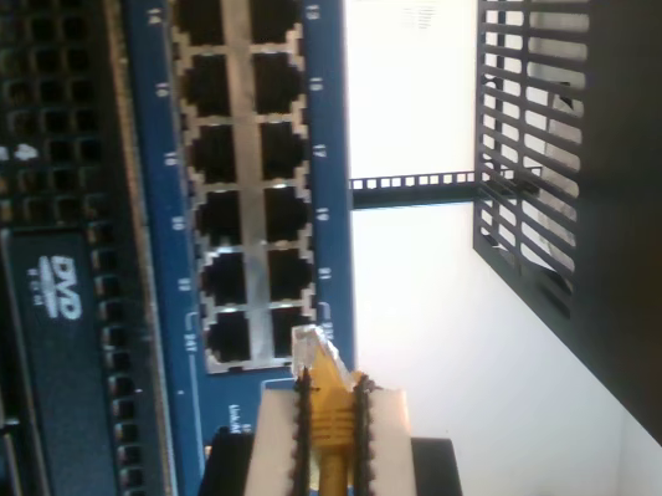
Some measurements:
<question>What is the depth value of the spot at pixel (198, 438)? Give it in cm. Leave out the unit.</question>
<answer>17.7</answer>
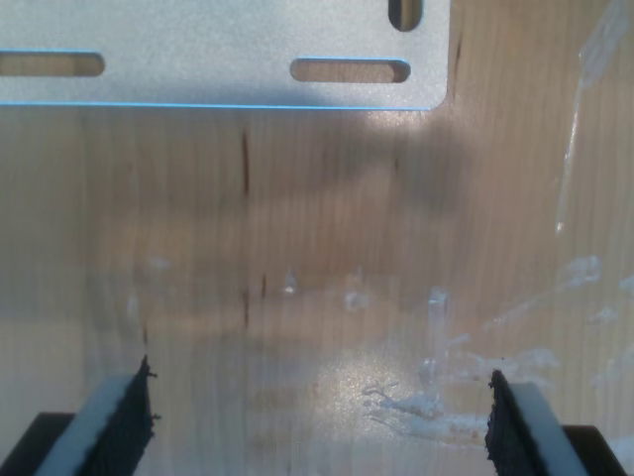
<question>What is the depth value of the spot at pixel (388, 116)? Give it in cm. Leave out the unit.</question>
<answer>16.3</answer>
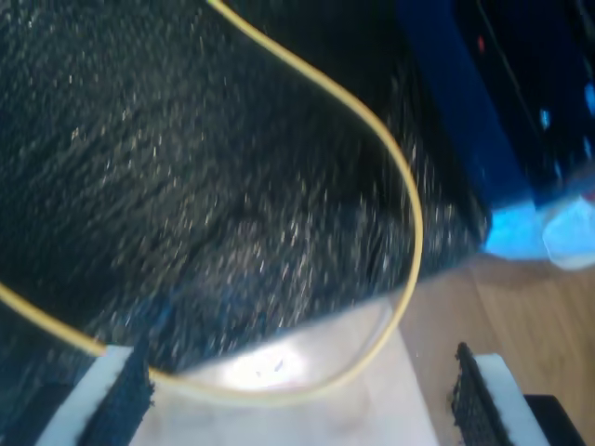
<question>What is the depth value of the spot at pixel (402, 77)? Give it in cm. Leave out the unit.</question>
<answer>51.3</answer>
